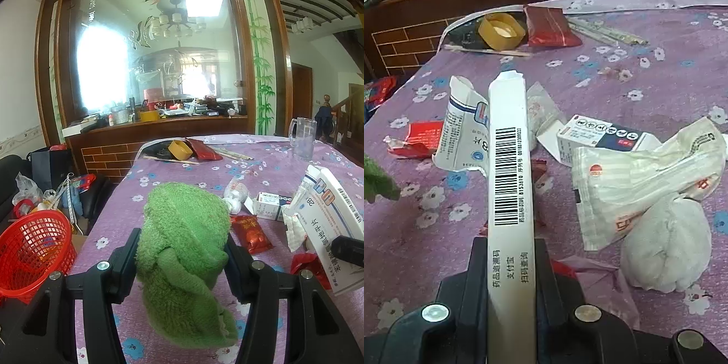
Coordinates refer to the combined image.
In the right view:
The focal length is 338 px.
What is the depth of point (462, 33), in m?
0.598
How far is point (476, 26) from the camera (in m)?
0.573
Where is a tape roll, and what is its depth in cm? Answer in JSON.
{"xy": [502, 30], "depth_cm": 53.4}
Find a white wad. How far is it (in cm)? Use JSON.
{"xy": [667, 247], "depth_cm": 16.4}
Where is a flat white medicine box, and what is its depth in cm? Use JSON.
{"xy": [508, 176], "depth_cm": 11.5}
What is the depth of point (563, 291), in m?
0.087
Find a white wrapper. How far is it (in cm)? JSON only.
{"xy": [648, 182], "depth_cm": 21.4}
